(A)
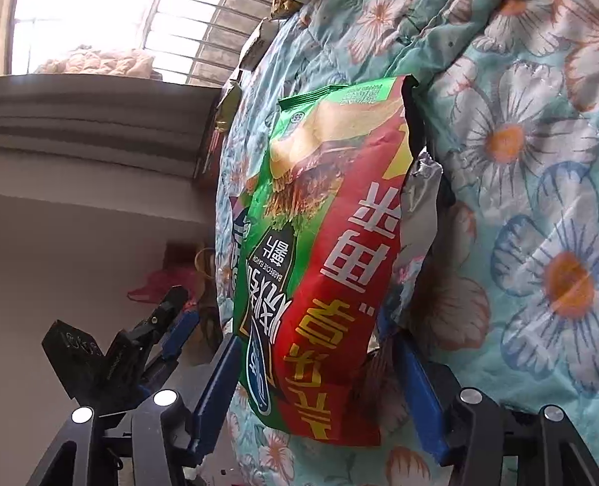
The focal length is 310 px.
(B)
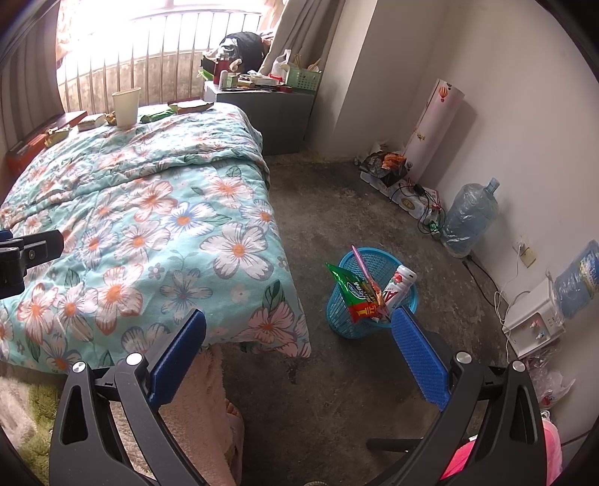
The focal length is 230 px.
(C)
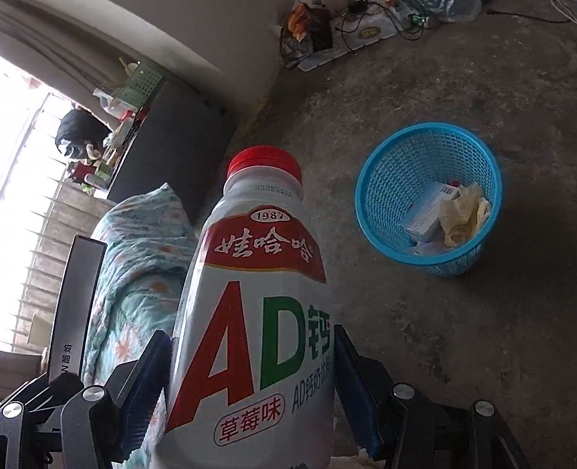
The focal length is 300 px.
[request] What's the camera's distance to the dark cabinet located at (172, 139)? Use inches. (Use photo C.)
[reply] 45.5 inches
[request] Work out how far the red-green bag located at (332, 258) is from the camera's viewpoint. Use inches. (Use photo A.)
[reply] 4.5 inches
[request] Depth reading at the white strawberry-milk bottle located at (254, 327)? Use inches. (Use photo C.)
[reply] 3.5 inches
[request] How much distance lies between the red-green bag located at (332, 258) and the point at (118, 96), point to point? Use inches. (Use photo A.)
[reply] 58.0 inches
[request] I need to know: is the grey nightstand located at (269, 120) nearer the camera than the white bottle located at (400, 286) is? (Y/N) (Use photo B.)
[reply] N
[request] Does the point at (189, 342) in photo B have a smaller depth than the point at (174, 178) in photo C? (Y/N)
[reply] Y
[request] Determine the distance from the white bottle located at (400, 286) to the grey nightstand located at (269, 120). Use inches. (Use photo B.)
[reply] 42.3 inches
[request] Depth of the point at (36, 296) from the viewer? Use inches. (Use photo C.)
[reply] 72.5 inches
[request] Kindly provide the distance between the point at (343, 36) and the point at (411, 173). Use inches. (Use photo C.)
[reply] 29.8 inches
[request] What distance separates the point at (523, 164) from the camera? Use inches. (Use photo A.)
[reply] 3.4 inches
